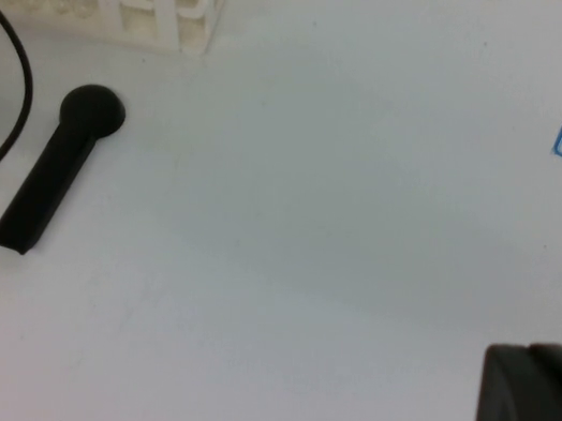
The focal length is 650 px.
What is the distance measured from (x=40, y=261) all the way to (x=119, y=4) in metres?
0.195

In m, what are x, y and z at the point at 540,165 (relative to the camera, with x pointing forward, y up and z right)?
(0.483, 0.033, 0.189)

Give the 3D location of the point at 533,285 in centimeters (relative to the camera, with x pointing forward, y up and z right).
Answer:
(43.0, -4.9, 16.4)

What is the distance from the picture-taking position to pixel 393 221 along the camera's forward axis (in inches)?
17.51

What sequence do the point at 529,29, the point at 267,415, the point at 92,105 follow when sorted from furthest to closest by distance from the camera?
the point at 529,29, the point at 92,105, the point at 267,415

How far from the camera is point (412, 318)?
1.338 feet

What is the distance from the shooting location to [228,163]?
455 mm

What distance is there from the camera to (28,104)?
458 millimetres

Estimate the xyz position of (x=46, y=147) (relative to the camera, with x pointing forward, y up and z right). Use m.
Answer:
(0.427, 0.042, -0.155)

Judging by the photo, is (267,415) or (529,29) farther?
(529,29)

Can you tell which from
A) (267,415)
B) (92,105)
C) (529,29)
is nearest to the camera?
(267,415)

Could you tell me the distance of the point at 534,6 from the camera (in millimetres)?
573

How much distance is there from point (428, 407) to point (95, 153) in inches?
10.67

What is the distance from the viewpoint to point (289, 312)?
1.315ft

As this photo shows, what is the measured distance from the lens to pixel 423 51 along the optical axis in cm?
53.3

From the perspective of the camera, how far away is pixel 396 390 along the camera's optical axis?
38.3 centimetres

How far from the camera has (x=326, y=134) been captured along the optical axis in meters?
0.479

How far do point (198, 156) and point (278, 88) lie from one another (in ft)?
0.294

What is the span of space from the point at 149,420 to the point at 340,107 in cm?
26.5

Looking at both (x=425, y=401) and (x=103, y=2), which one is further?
(x=103, y=2)

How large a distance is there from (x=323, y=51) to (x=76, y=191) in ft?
0.740

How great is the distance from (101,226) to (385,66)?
0.257m

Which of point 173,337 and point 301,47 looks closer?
point 173,337
